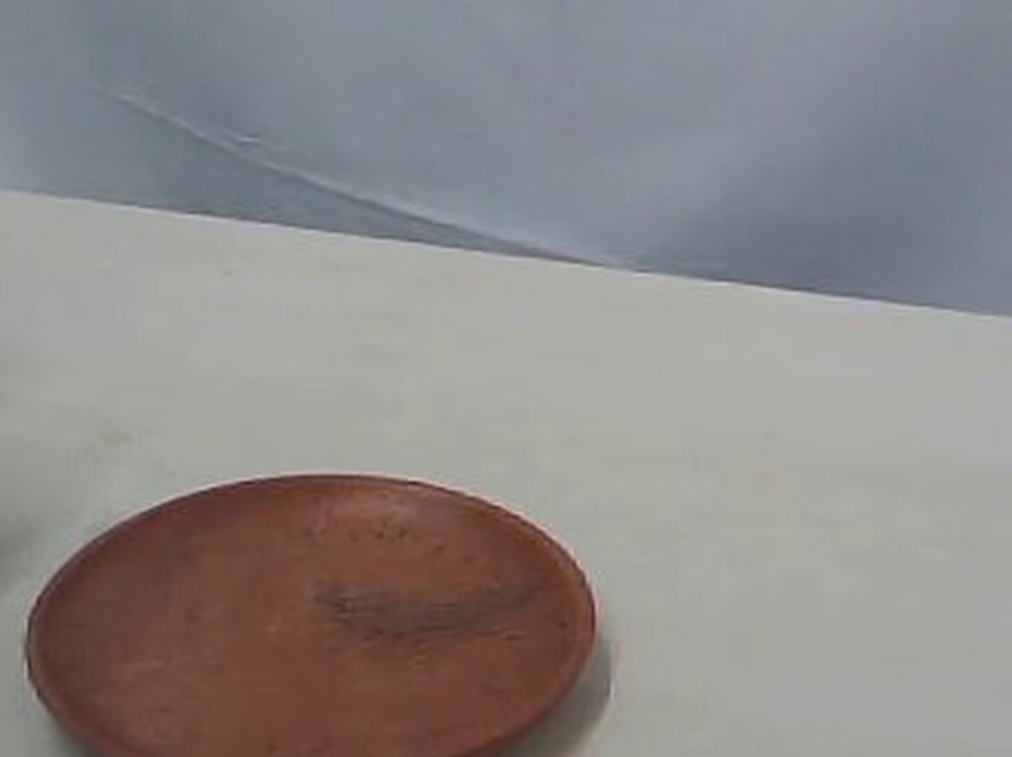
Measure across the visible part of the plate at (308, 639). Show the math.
Actual size ≈ 15.2 cm
Opposite edges: (26, 643), (596, 643)
Size in pixels = 596 - 26 = 570 px
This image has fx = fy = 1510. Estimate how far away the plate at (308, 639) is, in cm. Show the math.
Distance from the camera = focal length * actual size / size in pixels = 1510 * 15.2 / 570 = 40.3 cm
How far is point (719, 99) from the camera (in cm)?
70.7
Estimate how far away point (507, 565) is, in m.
0.465
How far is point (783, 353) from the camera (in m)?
0.628
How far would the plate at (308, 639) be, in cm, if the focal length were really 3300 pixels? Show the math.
Distance from the camera = focal length * actual size / size in pixels = 3300 * 15.2 / 570 = 88.0 cm
